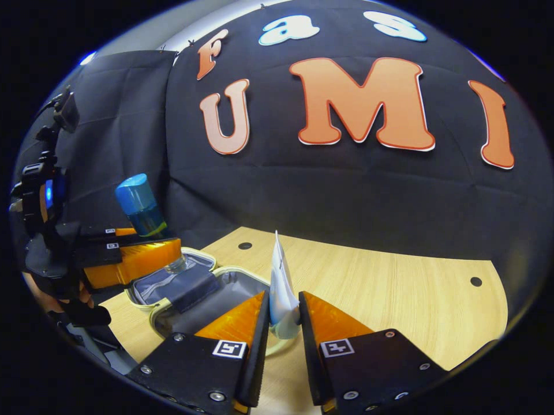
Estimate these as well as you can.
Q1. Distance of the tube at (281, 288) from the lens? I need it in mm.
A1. That's 118 mm.

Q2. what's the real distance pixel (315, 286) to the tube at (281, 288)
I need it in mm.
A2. Estimated: 382 mm.

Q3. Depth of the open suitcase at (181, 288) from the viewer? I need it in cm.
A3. The open suitcase at (181, 288) sits about 36.7 cm away.

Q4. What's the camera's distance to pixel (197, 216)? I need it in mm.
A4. That's 900 mm.

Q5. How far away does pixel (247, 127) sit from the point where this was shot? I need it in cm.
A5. 55.8 cm from the camera.

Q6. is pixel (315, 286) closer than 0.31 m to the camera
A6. no

